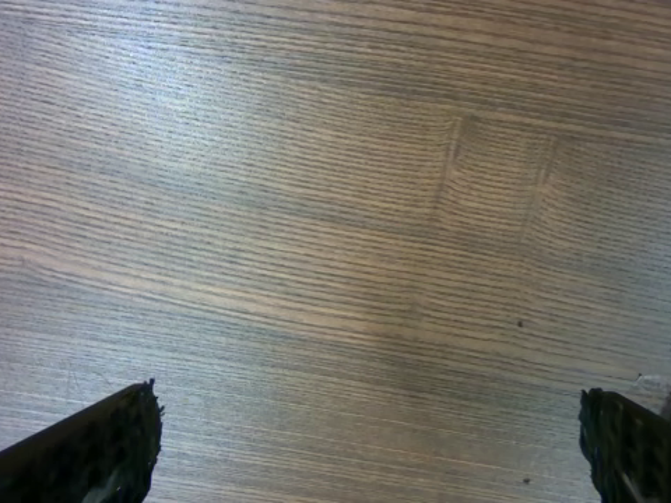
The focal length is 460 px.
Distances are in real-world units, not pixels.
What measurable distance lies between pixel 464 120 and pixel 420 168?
0.025 m

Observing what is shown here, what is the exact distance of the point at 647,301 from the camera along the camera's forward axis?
0.175 metres

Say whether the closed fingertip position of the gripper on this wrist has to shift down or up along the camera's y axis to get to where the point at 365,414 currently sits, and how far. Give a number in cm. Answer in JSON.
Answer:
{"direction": "down", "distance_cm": 3.9}

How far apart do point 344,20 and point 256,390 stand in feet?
0.516

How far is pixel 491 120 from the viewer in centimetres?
16.7

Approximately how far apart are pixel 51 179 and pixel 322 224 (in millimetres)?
111

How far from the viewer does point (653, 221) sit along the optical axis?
6.62 inches

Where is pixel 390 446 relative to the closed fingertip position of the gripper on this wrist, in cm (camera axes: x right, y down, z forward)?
(1.7, 5.5, 11.0)

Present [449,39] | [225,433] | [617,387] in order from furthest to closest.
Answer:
[225,433], [617,387], [449,39]

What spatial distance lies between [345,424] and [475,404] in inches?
2.32

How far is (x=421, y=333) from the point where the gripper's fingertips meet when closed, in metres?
0.100

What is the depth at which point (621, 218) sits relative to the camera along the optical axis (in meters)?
0.169

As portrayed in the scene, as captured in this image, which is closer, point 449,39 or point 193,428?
point 449,39

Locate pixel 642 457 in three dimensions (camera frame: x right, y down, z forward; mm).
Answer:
(53, 36, 73)

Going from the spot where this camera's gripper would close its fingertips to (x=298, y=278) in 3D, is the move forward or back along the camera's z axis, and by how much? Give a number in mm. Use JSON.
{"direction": "forward", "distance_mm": 97}

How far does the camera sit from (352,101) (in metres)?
0.172

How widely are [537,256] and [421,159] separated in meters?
0.061

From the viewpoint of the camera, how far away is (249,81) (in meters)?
0.176

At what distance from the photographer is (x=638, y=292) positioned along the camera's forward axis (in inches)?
6.90

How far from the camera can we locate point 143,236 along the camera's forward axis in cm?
19.5

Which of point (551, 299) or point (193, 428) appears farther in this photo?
point (193, 428)

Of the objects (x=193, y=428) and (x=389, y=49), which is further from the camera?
(x=193, y=428)

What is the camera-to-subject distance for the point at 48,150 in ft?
0.628

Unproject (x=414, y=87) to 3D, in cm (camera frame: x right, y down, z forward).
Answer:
(3.0, -6.2, 16.8)

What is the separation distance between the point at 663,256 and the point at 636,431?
0.128m

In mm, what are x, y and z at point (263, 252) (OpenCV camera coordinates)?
(-29, 0, 191)

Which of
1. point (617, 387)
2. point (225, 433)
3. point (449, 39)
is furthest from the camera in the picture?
point (225, 433)
